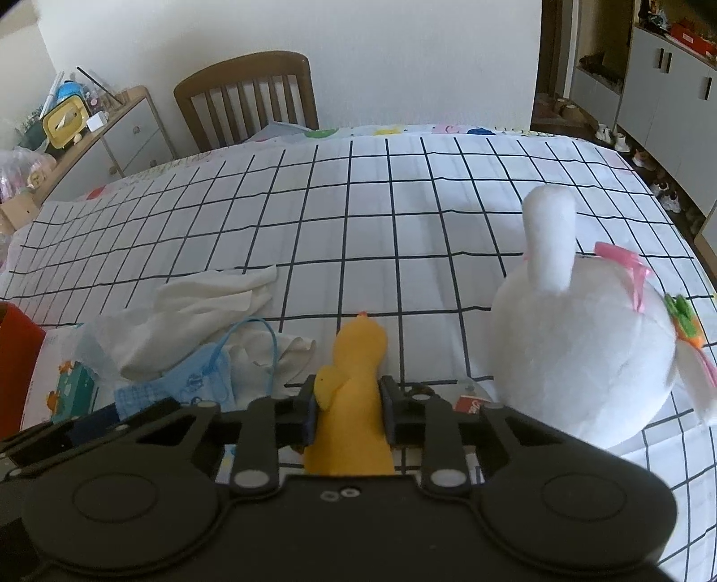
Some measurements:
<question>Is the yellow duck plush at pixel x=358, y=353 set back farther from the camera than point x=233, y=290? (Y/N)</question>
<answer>N</answer>
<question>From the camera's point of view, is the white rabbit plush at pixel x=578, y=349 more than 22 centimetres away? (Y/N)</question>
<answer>N</answer>
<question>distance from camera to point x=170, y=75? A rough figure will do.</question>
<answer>77 centimetres</answer>
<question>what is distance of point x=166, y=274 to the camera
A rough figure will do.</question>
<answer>26 centimetres</answer>
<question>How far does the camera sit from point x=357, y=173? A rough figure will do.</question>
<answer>30 centimetres</answer>
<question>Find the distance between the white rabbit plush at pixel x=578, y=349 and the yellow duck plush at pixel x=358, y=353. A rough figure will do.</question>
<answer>9 centimetres</answer>
